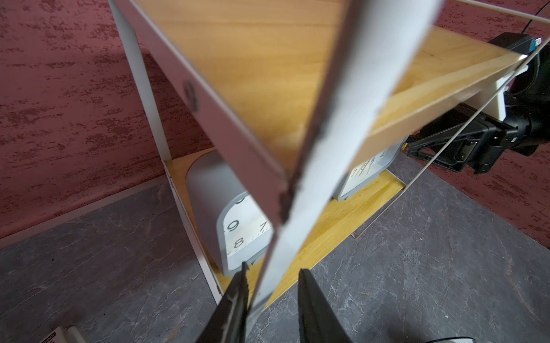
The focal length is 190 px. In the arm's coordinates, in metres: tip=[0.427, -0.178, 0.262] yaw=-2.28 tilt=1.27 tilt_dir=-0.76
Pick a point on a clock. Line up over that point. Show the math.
Clock: pixel (233, 225)
Spot straight below the gripper: below the image
Error right in the image: about -0.025 m
Error up in the image: about 0.039 m
Image right, in the arm's axes = (cos(yaw), sin(yaw)) = (cos(-2.28), sin(-2.28)) = (-0.651, -0.759)
Image up, in the arm's axes = (-sin(yaw), cos(yaw)) = (0.759, -0.651)
Move = error right * image right + error up * image up = -0.025 * (-0.651, -0.759) + 0.039 * (0.759, -0.651) = (0.046, -0.006) m
Target = tip + move = (0.427, -0.178) + (0.046, -0.006) = (0.473, -0.184) m
Length of the move = sqrt(0.046^2 + (-0.006)^2) = 0.046 m
Already lined up (within 0.02 m)? 0.046 >= 0.02, so no
